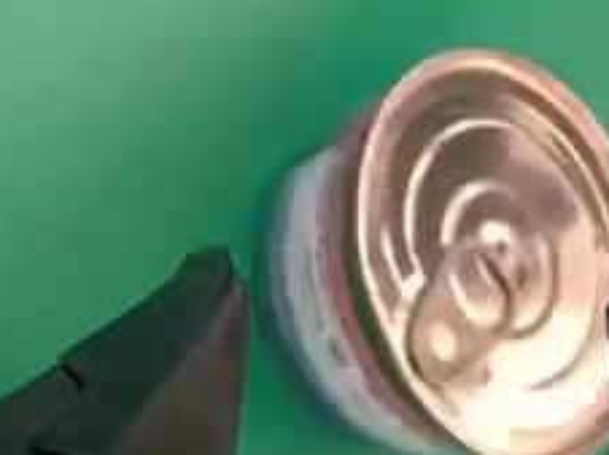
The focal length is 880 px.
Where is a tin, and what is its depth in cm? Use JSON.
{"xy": [459, 219], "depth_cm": 17.6}
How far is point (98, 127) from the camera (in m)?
0.180
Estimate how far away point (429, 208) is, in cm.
17.2
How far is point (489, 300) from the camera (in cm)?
17.4
